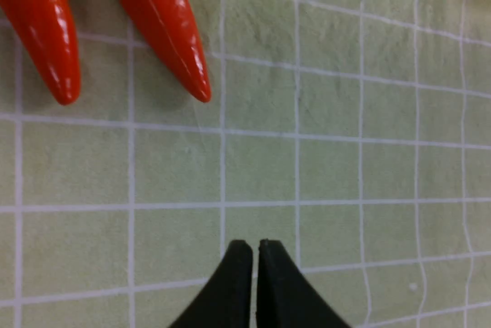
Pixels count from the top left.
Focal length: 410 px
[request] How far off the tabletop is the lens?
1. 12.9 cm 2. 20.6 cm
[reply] 2
